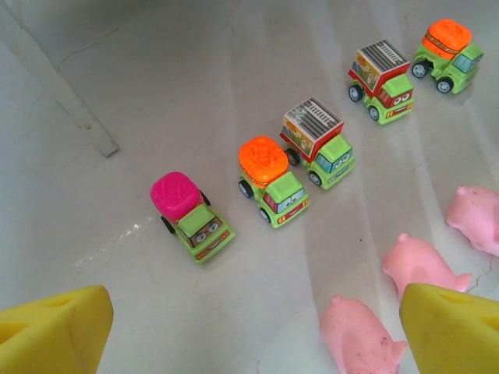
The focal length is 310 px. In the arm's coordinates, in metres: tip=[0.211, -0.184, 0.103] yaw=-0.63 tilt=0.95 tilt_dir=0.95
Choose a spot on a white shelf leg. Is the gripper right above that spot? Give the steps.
White shelf leg: at (58, 86)
Spot straight below the gripper: (258, 325)
Error right in the picture: about -0.108 m
Error up in the picture: about 0.118 m
Picture right, in the arm's axes = (cos(yaw), sin(yaw)) = (cos(-0.63), sin(-0.63)) = (0.808, -0.589)
Picture up, in the arm's axes = (-sin(yaw), cos(yaw)) = (0.589, 0.808)
Move = error right * picture right + error up * picture up = -0.108 * (0.808, -0.589) + 0.118 * (0.589, 0.808) = (-0.018, 0.159) m
New position = tip + move = (0.211, -0.184) + (-0.018, 0.159) = (0.193, -0.025) m
Length of the move = sqrt((-0.018)^2 + 0.159^2) = 0.160 m
Lined up (within 0.02 m)? 0.160 >= 0.02, so no
